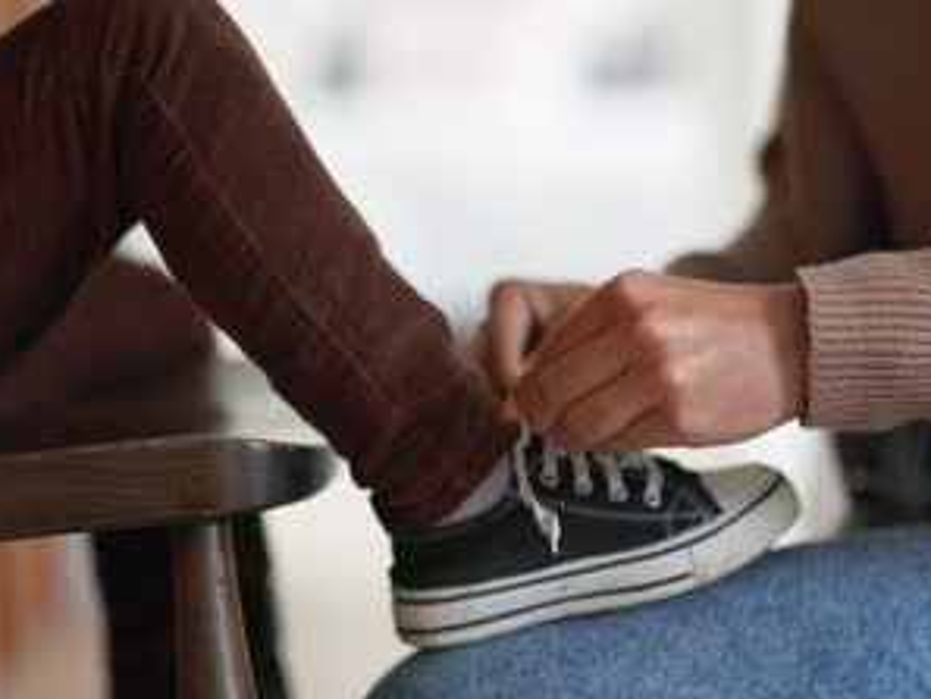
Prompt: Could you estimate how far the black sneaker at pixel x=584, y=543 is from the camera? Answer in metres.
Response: About 0.720 metres

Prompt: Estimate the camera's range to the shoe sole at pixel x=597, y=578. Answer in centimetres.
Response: About 71.9 centimetres

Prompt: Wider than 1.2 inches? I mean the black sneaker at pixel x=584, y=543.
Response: Yes

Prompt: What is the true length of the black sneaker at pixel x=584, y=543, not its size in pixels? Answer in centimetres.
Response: About 17.9 centimetres

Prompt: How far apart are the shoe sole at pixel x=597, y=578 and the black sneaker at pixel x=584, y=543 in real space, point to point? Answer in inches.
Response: About 0.6 inches

